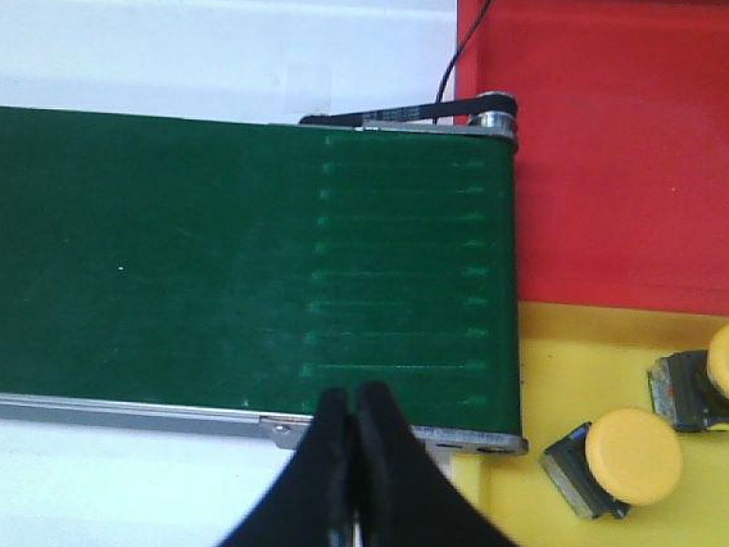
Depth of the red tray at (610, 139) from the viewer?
roughly 15.8 in
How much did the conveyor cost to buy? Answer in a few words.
Can't tell from the photo.
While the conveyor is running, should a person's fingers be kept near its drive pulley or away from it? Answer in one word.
Away
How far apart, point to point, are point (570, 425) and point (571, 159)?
roughly 6.5 in
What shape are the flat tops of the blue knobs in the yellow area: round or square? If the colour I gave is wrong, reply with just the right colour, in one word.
Yellow
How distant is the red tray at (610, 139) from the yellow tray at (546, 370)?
roughly 6.3 in
